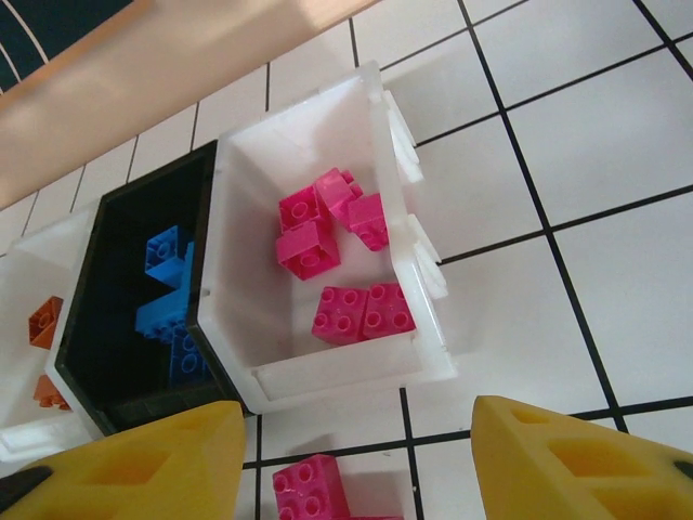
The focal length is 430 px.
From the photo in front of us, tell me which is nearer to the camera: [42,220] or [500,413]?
[500,413]

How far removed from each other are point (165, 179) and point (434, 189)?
0.643 ft

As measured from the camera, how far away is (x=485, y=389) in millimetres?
222

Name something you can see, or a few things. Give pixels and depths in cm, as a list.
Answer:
- loose pink lego [309,486]: 22.4 cm

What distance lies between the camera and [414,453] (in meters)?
0.225

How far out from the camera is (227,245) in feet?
0.831

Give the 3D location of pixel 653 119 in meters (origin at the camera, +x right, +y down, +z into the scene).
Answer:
(0.176, -0.083, 0.242)

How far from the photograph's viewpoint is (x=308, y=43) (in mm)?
441

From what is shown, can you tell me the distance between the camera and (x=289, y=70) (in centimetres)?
43.6

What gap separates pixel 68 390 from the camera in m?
0.276

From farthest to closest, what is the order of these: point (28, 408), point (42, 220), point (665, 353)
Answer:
point (42, 220) > point (28, 408) > point (665, 353)

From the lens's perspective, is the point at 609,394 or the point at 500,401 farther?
the point at 609,394

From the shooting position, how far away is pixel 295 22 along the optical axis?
437 mm

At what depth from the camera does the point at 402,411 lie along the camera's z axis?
23.8cm

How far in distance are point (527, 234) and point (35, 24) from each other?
19.73 inches

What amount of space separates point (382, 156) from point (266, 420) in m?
0.180

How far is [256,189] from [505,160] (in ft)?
0.554

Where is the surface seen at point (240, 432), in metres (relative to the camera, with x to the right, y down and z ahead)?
(-0.023, 0.036, 0.091)
